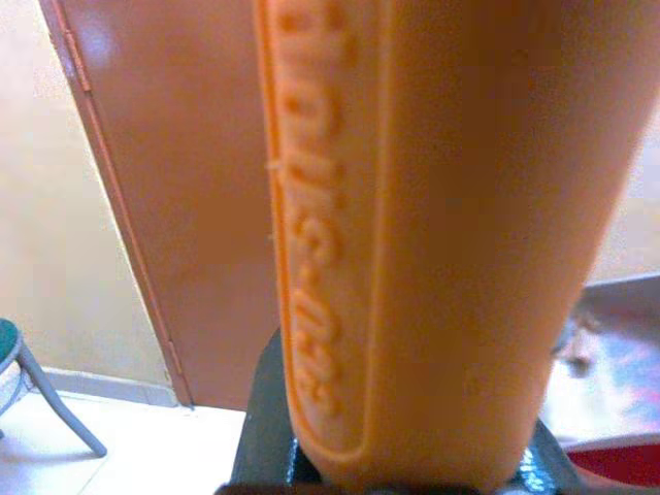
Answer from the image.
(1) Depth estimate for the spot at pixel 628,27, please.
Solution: ~4.1 centimetres
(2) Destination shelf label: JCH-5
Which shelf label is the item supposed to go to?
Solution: It should go to the shelf labelled JCH-5.
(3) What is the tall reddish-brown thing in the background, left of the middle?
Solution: A door
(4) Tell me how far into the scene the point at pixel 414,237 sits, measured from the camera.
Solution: ~5.1 centimetres
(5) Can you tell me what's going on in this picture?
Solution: A large orange plastic object with raised lettering fills the view close to the camera, with a reddish-brown door, pale walls and a light floor behind it.
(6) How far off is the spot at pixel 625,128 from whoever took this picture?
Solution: ~4.6 centimetres
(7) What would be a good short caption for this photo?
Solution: Orange plastic object up close indoors
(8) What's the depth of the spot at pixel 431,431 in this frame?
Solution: ~6.1 centimetres
